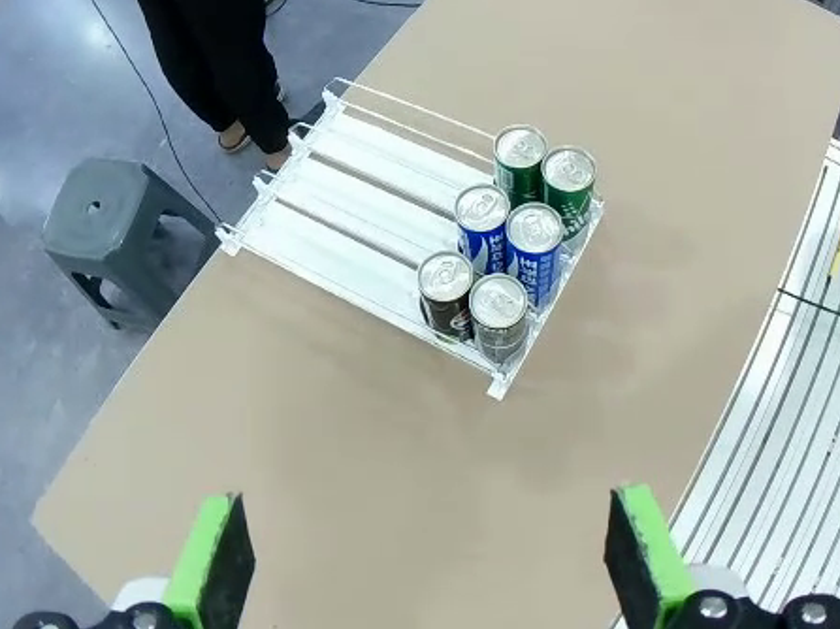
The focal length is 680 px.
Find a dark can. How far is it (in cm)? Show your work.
Position in the image: (447, 275)
Opposite edges: (420, 296), (468, 296)
Size in pixels = 468 − 420 = 48 px
Actual size ≈ 4.2 cm
Depth = focal length × actual size / size in pixels = 680 × 4.2 / 48 = 59.5 cm
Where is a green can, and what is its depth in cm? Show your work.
Position in the image: (567, 168)
Opposite edges: (545, 193), (592, 193)
Size in pixels = 592 − 545 = 47 px
Actual size ≈ 4.5 cm
Depth = focal length × actual size / size in pixels = 680 × 4.5 / 47 = 65.1 cm
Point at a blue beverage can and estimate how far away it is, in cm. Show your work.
Position in the image: (533, 225)
Opposite edges: (509, 255), (560, 255)
Size in pixels = 560 − 509 = 51 px
Actual size ≈ 4.6 cm
Depth = focal length × actual size / size in pixels = 680 × 4.6 / 51 = 61.3 cm
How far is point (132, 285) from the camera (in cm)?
148.0
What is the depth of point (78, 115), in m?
2.166
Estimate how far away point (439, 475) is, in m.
0.660
